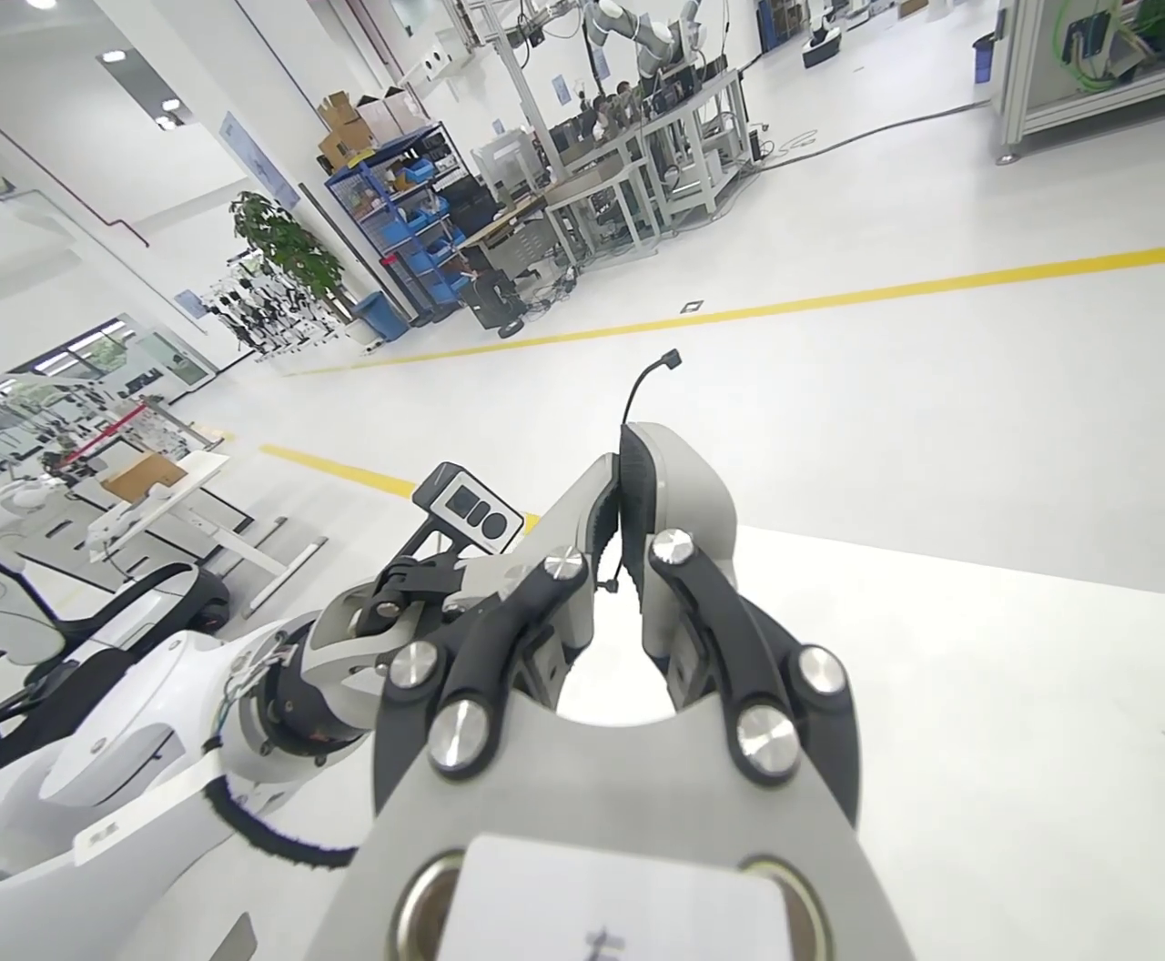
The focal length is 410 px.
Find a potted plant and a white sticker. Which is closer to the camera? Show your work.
Potted plant: pixel (265, 225), depth ≈ 419.4 cm
White sticker: pixel (528, 899), depth ≈ 4.4 cm
Depths: 4.4 < 419.4
Closer to the camera: white sticker
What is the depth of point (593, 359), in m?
2.544
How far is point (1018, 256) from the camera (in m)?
1.590
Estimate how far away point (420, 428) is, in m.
2.903
